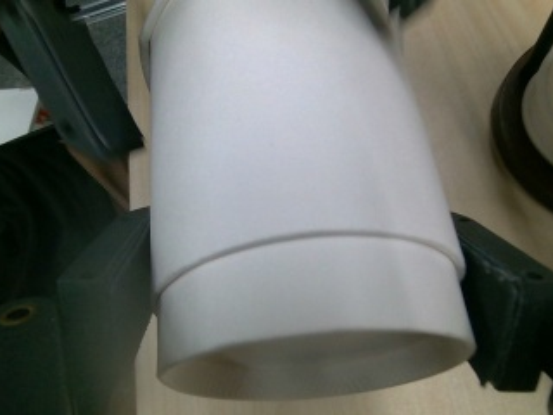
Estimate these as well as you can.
> Please determine whether pixel (500, 355) is closer to the camera than pixel (417, 61).
yep
> For the log: distance between pixel (272, 166) and pixel (500, 33)? Round it. Write numbers in words.
twenty-two centimetres
> Depth estimate for pixel (272, 166), please. Round it. Write numbers in words.
six centimetres
> what is distance of pixel (514, 130) to the camera
Round it. Write numbers in words.
eighteen centimetres
> How far away from the viewer does pixel (370, 151) sit? Round it. Write numbers in words.
six centimetres
> Of pixel (500, 33) and pixel (448, 263), which has the smaller depth?
pixel (448, 263)
> How far from pixel (370, 151) is pixel (417, 61)? Round it. Write numbers in words.
eighteen centimetres
